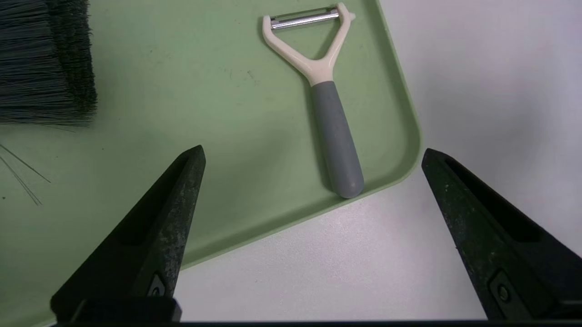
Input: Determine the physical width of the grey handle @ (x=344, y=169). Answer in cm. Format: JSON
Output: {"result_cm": 2.2}
